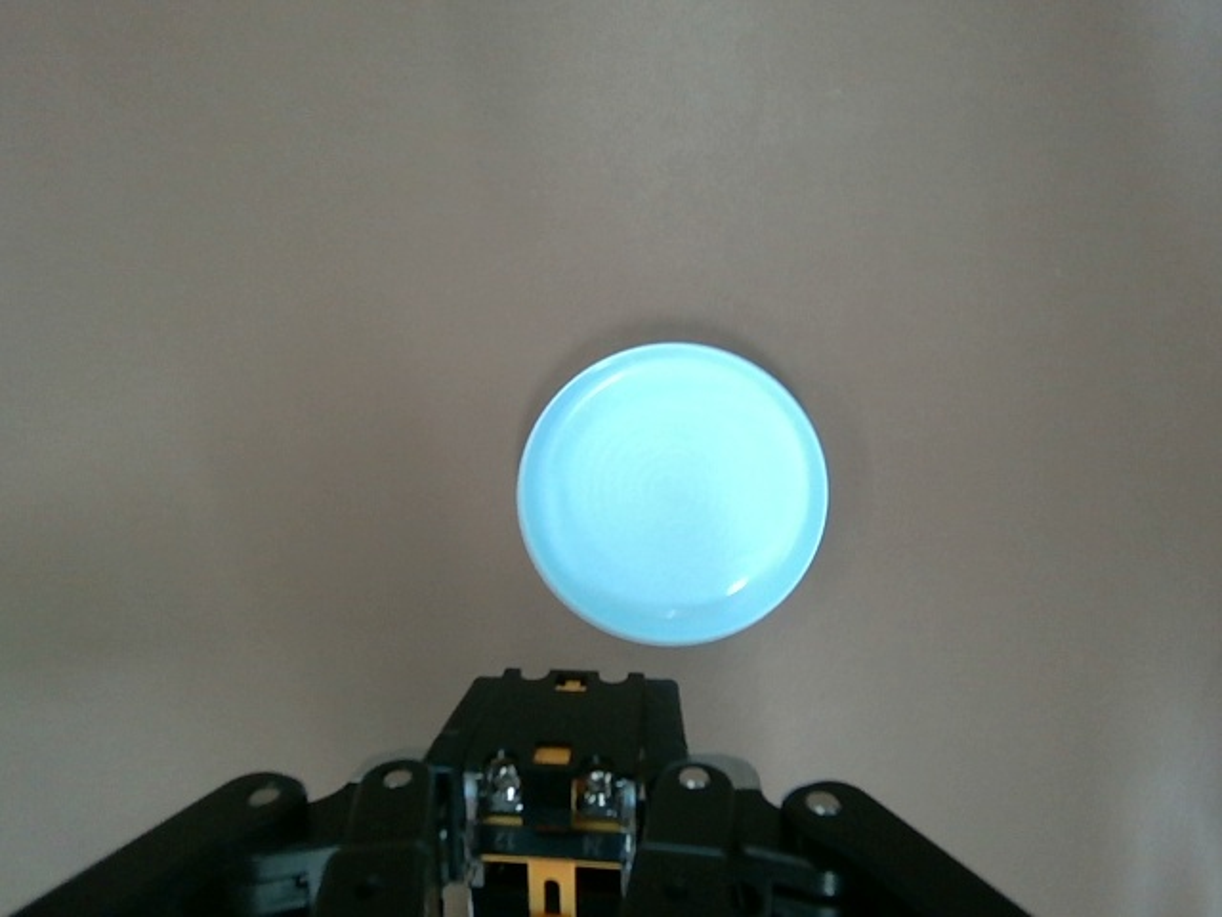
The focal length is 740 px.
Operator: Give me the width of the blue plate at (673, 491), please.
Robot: About 18.6cm.
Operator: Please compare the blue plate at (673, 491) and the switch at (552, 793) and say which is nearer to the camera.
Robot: The switch.
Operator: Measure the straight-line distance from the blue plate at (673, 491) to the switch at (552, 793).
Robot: About 34.9cm.
